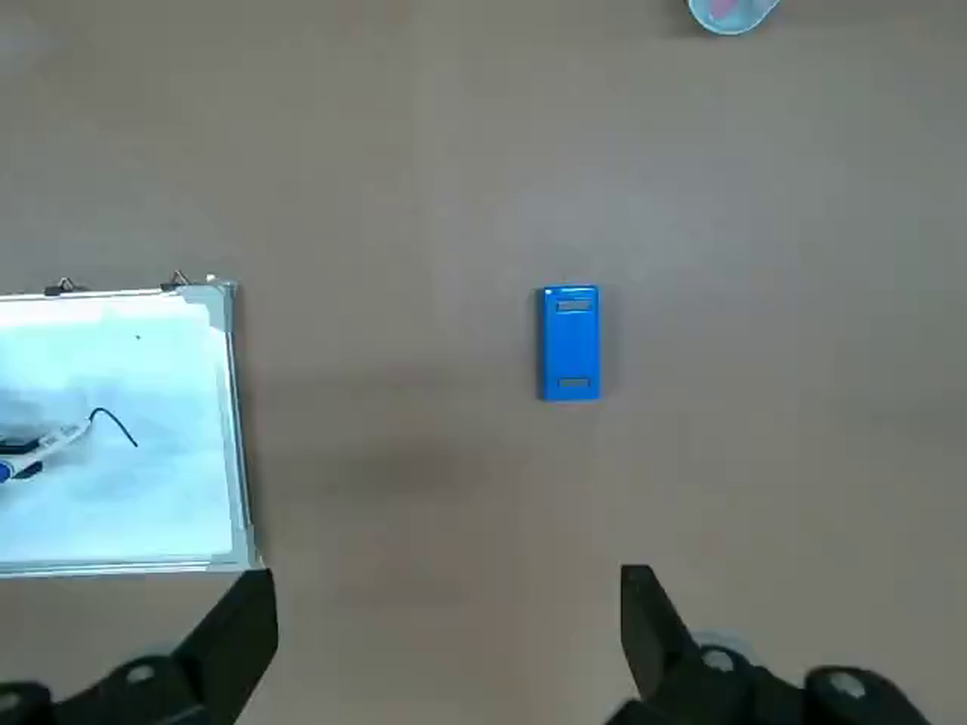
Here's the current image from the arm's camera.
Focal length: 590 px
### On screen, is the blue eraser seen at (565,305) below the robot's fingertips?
no

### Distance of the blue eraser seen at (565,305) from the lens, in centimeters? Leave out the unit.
54.6

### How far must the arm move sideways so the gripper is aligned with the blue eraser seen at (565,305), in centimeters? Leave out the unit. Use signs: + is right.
8.2

